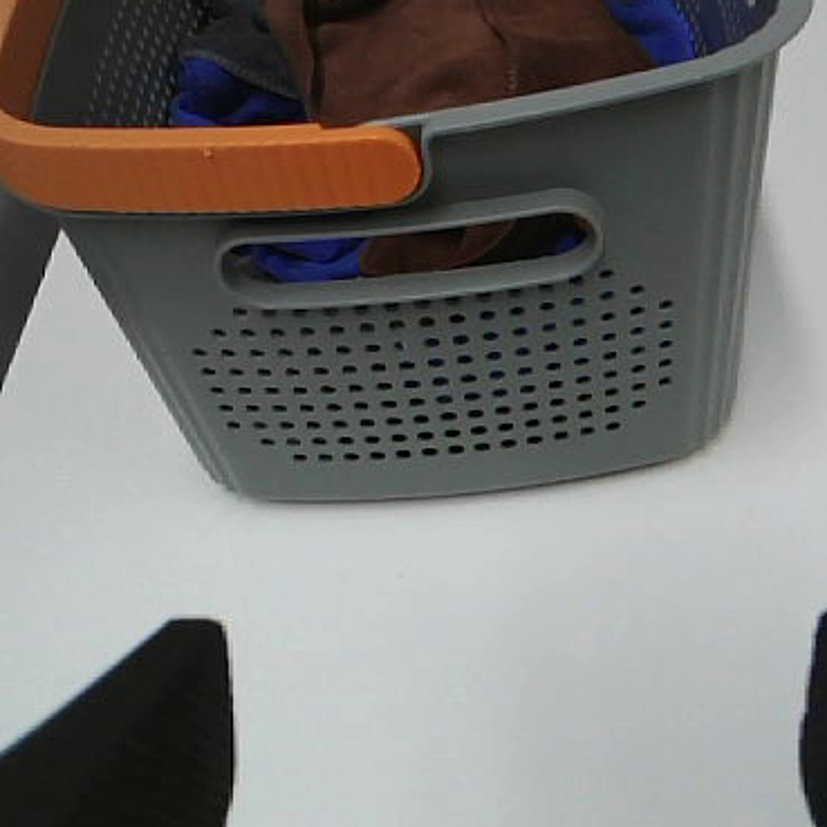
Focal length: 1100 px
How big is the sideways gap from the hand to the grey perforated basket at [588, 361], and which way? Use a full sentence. The off-center distance of the grey perforated basket at [588, 361] from the gripper centerline is 0.030 metres to the right.
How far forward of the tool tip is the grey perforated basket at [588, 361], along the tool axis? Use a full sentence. In the gripper's forward direction, the gap from the tips to the grey perforated basket at [588, 361] measures 0.277 metres.
